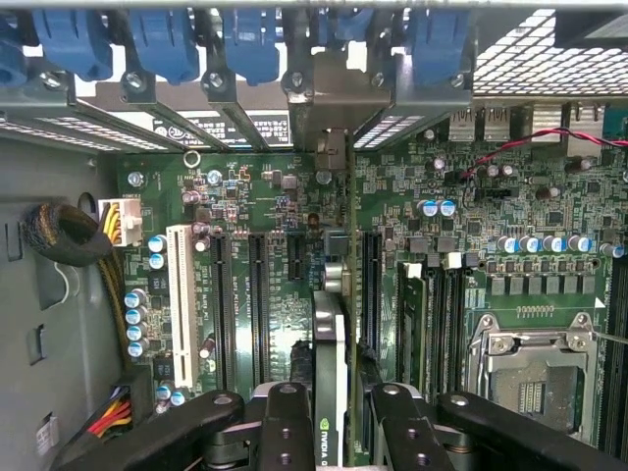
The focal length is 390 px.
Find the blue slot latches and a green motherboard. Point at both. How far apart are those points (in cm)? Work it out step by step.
Blue slot latches: at (158, 44), depth ≈ 8.1 cm
Green motherboard: at (256, 255), depth ≈ 21.0 cm
Gap in the image plane ≈ 5.0 cm
Depth gap = 21.0 - 8.1 = 12.9 cm
Total distance = √(gap in the image plane² + depth gap²) = √(5.0² + 12.9²) = 13.8 cm
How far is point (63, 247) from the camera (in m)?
0.147
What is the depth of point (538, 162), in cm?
21.0
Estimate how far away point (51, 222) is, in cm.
14.7
